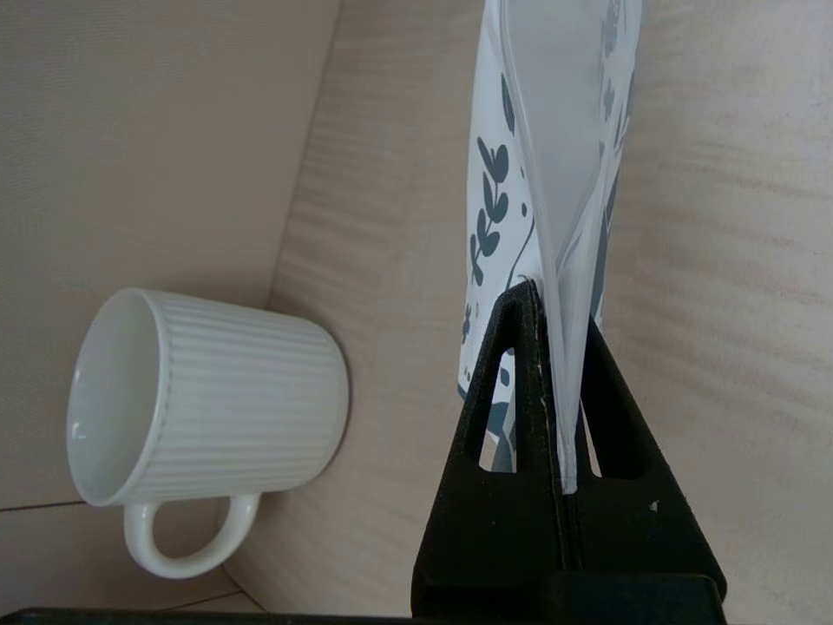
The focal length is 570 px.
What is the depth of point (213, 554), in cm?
26.7
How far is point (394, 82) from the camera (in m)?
0.301
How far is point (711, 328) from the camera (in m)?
0.189
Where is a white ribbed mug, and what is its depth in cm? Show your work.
Position in the image: (208, 398)
Endpoints: (175, 578), (227, 305)
Span in pixels = √((227 - 175)² + (578 - 305)²) = 278 px
Real span ≈ 12.6 cm
Distance = focal length × real span / span in pixels = 570 × 12.6 / 278 = 25.8 cm
